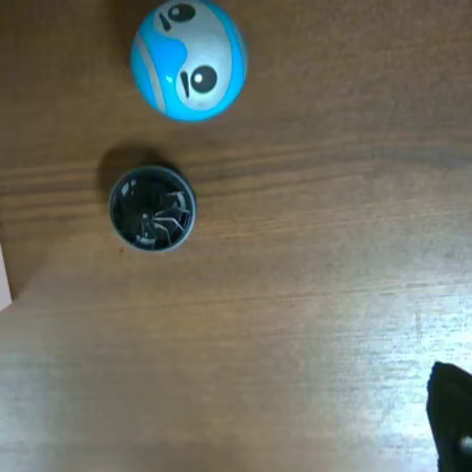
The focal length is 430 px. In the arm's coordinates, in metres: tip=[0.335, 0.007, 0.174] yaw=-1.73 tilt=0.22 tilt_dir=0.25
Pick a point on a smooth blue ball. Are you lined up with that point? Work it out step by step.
Smooth blue ball: pixel (190, 50)
Going straight down, the gripper lands at: (226, 225)
Offset right in the image ≈ -0.016 m
Offset up in the image ≈ 0.094 m
Image right, in the arm's axes = (cos(yaw), sin(yaw)) = (cos(-1.73), sin(-1.73)) = (-0.159, -0.987)
Image up, in the arm's axes = (-sin(yaw), cos(yaw)) = (0.987, -0.159)
Move = offset right × image right + offset up × image up = -0.016 × (-0.159, -0.987) + 0.094 × (0.987, -0.159) = (0.095, 0.001) m
New position = tip + move = (0.335, 0.007) + (0.095, 0.001) = (0.430, 0.008) m
Distance to move = √(0.095² + 0.001²) = 0.095 m
Lined up (within 0.02 m)? 0.095 ≥ 0.02, so no
